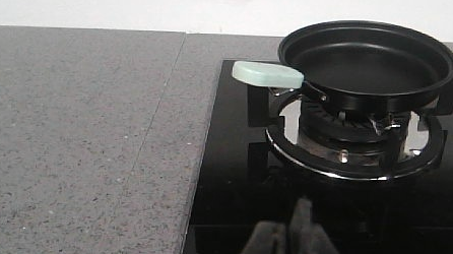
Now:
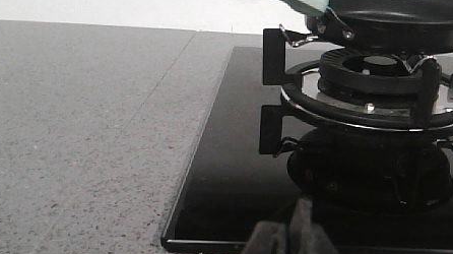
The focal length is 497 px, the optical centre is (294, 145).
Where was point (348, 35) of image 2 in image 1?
[324, 98]
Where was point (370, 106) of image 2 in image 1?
[344, 153]
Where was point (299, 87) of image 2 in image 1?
[281, 128]
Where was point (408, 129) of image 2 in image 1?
[377, 178]
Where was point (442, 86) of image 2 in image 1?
[413, 118]
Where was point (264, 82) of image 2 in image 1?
[250, 126]
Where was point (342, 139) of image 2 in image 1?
[318, 191]
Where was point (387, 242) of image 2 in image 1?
out of view
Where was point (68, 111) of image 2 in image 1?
[75, 161]
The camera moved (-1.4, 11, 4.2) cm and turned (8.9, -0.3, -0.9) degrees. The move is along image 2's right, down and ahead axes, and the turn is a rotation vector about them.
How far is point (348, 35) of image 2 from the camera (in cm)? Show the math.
In image 1: (324, 98)
Lens distortion: small
Without the rotation = (324, 98) rotated by (-8.9, 0.3, 0.9) degrees = (327, 176)
Parallax in y = 176 − 35 = 141 px
Pixels from centre = 176 − 145 = 31 px
Depth = (focal length × move down − pixels from centre × move ahead) ÷ parallax = (497 × 11 − 31 × 4.2) ÷ 141 = (5467 − 130.2) ÷ 141 = 5336.8 ÷ 141 = 37.8 cm
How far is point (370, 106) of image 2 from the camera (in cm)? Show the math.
In image 1: (344, 153)
Lens distortion: small
Without the rotation = (344, 153) rotated by (-8.9, 0.3, 0.9) degrees = (347, 232)
Parallax in y = 232 − 106 = 126 px
Pixels from centre = 232 − 145 = 87 px
Depth = (focal length × move down − pixels from centre × move ahead) ÷ parallax = (497 × 11 − 87 × 4.2) ÷ 126 = (5467 − 365.4) ÷ 126 = 5101.6 ÷ 126 = 40.5 cm
